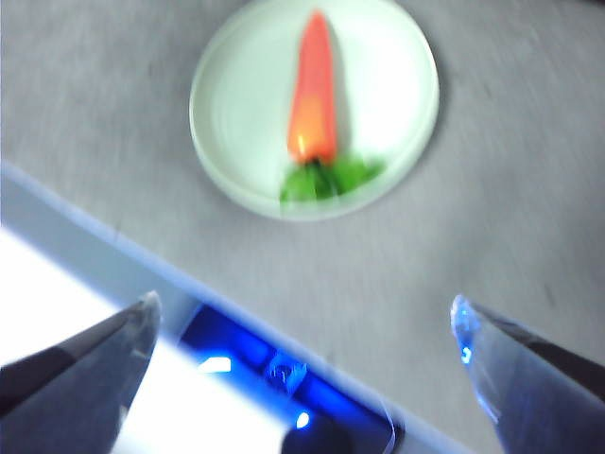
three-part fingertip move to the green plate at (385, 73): 6cm right, 6cm up, 25cm forward.
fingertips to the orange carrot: 20cm.
